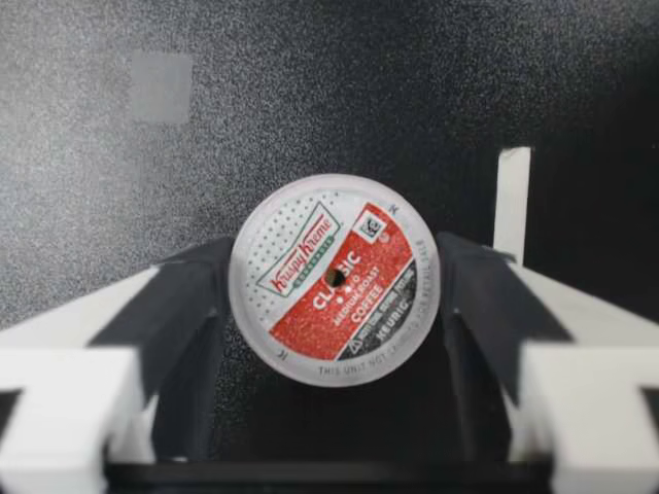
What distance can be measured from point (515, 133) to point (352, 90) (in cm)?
5.0

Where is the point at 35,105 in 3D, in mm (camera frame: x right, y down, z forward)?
(-87, -45, 195)

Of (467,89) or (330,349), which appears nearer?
(330,349)

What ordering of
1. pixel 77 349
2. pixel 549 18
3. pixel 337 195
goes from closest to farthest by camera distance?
pixel 77 349
pixel 337 195
pixel 549 18

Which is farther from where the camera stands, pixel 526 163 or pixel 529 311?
pixel 526 163

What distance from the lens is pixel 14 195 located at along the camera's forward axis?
19.5 centimetres

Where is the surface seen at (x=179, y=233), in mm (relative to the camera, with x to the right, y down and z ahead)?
(-44, -7, 195)

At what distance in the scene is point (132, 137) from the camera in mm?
195

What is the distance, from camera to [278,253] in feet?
0.41

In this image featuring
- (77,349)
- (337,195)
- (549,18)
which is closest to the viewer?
(77,349)

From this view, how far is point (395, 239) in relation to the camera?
12.4cm

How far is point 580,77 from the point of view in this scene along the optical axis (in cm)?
19.3

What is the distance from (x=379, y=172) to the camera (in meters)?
0.19

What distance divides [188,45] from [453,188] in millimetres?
89

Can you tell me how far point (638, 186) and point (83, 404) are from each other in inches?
6.98

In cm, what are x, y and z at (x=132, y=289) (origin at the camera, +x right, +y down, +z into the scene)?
(-2.7, 0.5, 9.1)

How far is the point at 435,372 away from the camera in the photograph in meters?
0.19

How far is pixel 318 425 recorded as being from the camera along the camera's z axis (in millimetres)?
194

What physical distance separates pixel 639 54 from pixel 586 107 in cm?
2.2

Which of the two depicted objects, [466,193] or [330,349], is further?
[466,193]

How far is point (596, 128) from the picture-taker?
0.633ft

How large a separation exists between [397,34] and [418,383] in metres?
0.10

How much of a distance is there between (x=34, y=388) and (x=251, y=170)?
136 mm
